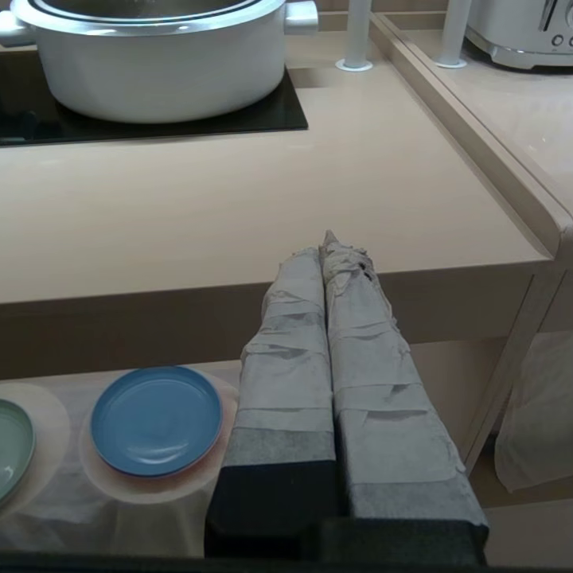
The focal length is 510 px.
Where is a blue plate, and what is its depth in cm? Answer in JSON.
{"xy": [155, 420], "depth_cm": 76.6}
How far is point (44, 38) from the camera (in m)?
0.556
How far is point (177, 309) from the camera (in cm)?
39.8
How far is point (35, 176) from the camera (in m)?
0.519
